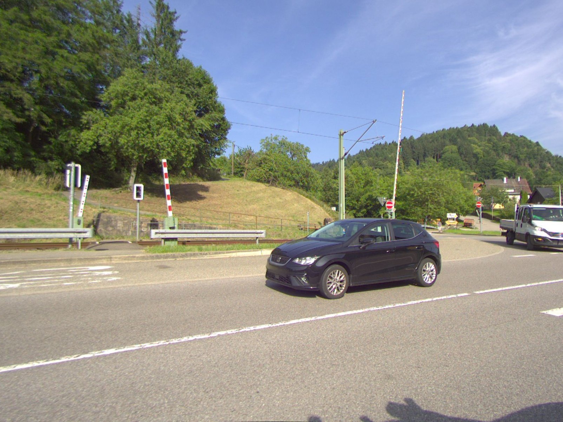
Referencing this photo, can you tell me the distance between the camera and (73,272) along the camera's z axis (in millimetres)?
8037

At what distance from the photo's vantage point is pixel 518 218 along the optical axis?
1728 centimetres

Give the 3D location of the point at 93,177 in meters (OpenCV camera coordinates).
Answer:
(-16.71, -2.88, 30.51)

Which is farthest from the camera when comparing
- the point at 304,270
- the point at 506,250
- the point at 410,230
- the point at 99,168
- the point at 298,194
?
the point at 298,194

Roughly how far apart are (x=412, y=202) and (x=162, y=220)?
56961mm

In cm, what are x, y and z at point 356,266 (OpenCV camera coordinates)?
(143, 100, 656)

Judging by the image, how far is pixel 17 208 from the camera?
60.2 ft

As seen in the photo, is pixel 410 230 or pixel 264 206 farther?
pixel 264 206

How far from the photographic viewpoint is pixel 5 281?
6.94m

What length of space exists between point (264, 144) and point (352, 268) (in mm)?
54933

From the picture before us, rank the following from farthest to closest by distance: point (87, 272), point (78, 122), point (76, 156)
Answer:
point (76, 156)
point (78, 122)
point (87, 272)

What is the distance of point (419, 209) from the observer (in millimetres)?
64541

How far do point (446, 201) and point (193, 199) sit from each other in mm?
54196

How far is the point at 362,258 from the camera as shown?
275 inches

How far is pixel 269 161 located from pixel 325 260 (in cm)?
4538

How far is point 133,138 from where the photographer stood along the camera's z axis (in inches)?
908

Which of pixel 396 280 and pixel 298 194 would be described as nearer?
pixel 396 280

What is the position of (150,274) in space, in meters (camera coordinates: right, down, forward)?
(-3.06, 1.41, 8.00)

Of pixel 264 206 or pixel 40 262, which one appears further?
pixel 264 206

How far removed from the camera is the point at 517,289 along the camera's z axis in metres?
7.13

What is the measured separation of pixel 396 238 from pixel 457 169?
6612 centimetres

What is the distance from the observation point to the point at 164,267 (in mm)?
8991

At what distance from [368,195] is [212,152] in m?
43.1
